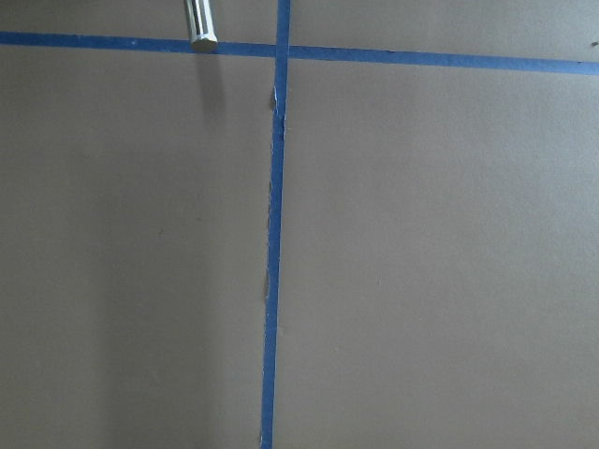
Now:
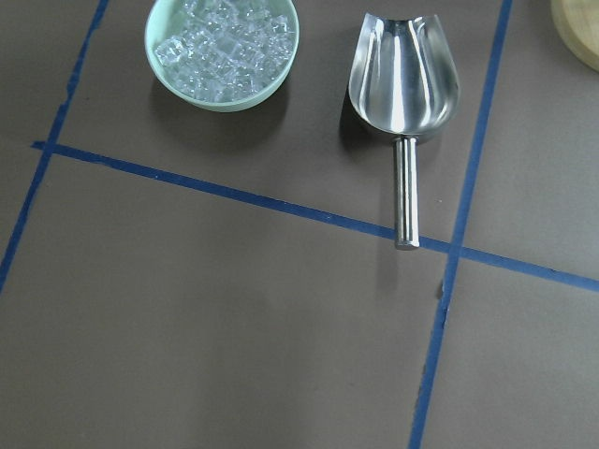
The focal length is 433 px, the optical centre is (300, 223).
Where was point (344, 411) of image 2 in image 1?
[197, 246]
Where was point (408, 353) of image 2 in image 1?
[251, 173]
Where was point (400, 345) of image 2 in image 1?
[241, 167]
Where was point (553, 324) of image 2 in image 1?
[397, 110]
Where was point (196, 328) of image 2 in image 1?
[16, 199]
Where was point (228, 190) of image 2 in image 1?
[9, 35]
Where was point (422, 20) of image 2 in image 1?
out of view
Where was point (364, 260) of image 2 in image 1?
[184, 84]
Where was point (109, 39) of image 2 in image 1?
out of view
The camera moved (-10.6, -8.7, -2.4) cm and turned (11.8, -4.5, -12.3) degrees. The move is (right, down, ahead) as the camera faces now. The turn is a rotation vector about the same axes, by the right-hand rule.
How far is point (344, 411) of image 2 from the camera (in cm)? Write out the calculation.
In image 1: (197, 246)
Lens distortion: small
Corrected for the turn = (197, 246) rotated by (-11.8, 4.5, 12.3) degrees = (218, 316)
Shift in x = 218 - 344 = -126 px
Pixels from centre = 218 - 300 = -82 px
Depth = (focal length * move right - pixels from centre * move ahead) / shift = (433 * (-10.6) - (-82) * (-2.4)) / (-126) = (-4589.8 - 196.8) / (-126) = -4786.6 / (-126) = 38.0 cm
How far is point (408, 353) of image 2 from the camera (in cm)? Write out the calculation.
In image 1: (251, 173)
Lens distortion: small
Corrected for the turn = (251, 173) rotated by (-11.8, 4.5, 12.3) degrees = (287, 256)
Shift in x = 287 - 408 = -121 px
Pixels from centre = 287 - 300 = -13 px
Depth = (focal length * move right - pixels from centre * move ahead) / shift = (433 * (-10.6) - (-13) * (-2.4)) / (-121) = (-4589.8 - 31.2) / (-121) = -4621 / (-121) = 38.2 cm
